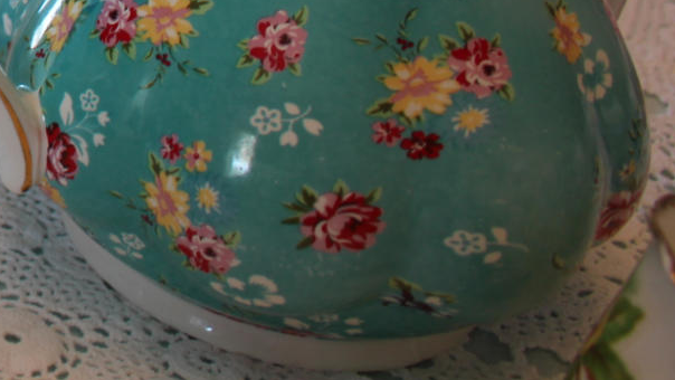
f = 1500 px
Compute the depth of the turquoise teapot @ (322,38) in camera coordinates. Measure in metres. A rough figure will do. 0.34m
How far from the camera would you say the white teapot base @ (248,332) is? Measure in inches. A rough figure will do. 15in
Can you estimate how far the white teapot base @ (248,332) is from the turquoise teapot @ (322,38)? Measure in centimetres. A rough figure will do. 8cm
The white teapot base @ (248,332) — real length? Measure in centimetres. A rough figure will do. 10cm
